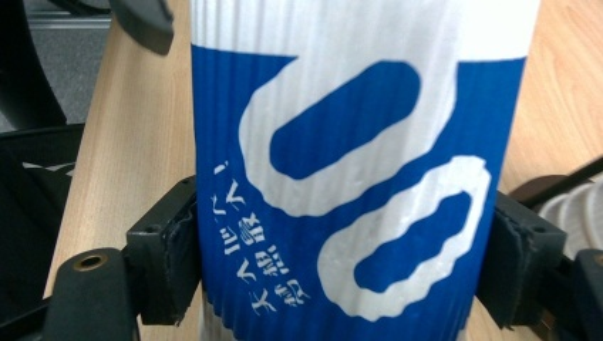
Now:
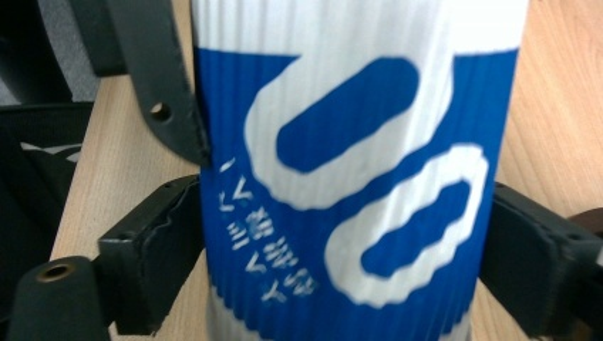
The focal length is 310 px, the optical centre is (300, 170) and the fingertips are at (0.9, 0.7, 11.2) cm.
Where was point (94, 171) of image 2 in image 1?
[89, 176]
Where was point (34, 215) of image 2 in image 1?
[38, 223]
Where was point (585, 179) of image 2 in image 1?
[532, 154]
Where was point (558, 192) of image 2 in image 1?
[509, 166]
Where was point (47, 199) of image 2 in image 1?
[48, 210]
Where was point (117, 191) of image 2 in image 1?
[111, 191]
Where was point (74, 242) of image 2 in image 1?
[75, 238]
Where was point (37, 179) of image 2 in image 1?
[38, 193]
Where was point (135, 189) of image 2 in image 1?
[127, 189]
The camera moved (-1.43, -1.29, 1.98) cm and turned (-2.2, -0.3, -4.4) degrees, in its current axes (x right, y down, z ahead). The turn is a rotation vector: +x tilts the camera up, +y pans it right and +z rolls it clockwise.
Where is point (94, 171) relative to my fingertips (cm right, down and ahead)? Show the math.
In image 1: (89, 176)
Lens distortion: small
With the camera's turn undone = (89, 176) rotated by (2.2, 0.3, 4.4) degrees = (92, 148)
Parallax in y = 148 - 171 = -23 px
Pixels from centre = 148 - 170 = -22 px
Depth = (focal length · move down - pixels from centre · move ahead) / parallax = (310 · (-1.29) - (-22) · 1.98) / (-23) = (-399.9 - (-43.56)) / (-23) = -356.34 / (-23) = 15.5 cm
Right of the camera = (x - centre x) · depth / focal length = (94 - 300) · 15.5 / 310 = -10.3 cm
Down from the camera = (y - centre y) · depth / focal length = (171 - 170) · 15.5 / 310 = 0.1 cm
From the fingertips = (right, down, depth) - fingertips = (-10.3, 0.1, 15.5) - (0.9, 0.7, 11.2) = (-11.2, -0.6, 4.3) cm
Would closing now pinch that exact spot? no
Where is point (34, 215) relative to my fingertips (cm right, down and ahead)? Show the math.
In image 1: (38, 223)
Lens distortion: small
With the camera's turn undone = (38, 223) rotated by (2.2, 0.3, 4.4) degrees = (39, 191)
Parallax in y = 191 - 215 = -24 px
Pixels from centre = 191 - 170 = 21 px
Depth = (focal length · move down - pixels from centre · move ahead) / parallax = (310 · (-1.29) - 21 · 1.98) / (-24) = (-399.9 - 41.58) / (-24) = -441.48 / (-24) = 18.4 cm
Right of the camera ≈ -16.0 cm
Down from the camera ≈ 2.7 cm
From the fingertips = (right, down, depth) - fingertips = (-16.0, 2.7, 18.4) - (0.9, 0.7, 11.2) = (-16.9, 2.0, 7.2) cm
Would closing now pinch that exact spot? no
